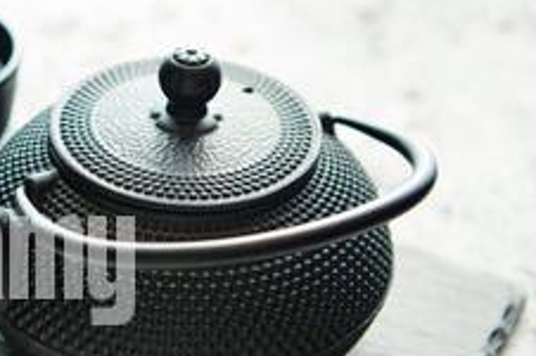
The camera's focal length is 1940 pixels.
What's the real length of the teapot lid, longest dimension? -> 91 millimeters.
need distance the teapot handle @ <266, 238> to the teapot lid @ <186, 136> -> 66 millimeters.
